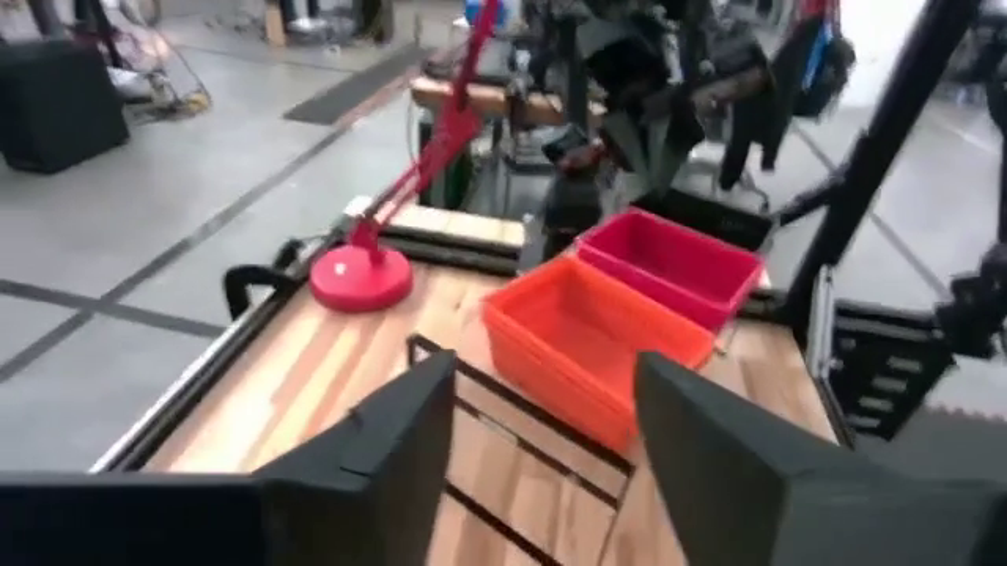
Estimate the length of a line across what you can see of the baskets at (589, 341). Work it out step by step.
Physical size ≈ 12.7 cm
Edges: (549, 411), (623, 284)
Size in pixels = √((623 - 549)² + (411 - 284)²) = 147 px
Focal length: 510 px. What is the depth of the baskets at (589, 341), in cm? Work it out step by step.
Depth = focal length × physical size / size in pixels = 510 × 12.7 / 147 = 44.1 cm
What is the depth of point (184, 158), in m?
3.136
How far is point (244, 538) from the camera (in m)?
0.034
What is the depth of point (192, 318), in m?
1.946
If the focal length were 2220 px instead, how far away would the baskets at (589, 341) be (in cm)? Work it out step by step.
Depth = focal length × physical size / size in pixels = 2220 × 12.7 / 147 = 191.8 cm
